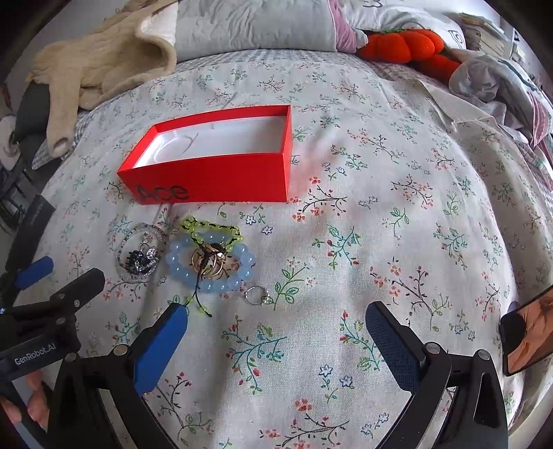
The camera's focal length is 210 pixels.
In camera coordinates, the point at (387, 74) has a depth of 41.6 cm.
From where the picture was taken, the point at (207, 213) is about 19.3 cm away.
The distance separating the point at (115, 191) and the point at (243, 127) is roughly 19.8 cm.
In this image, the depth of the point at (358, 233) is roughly 17.8 cm.
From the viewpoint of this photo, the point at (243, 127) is 20.2 cm away.
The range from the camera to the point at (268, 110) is 19.5 cm.
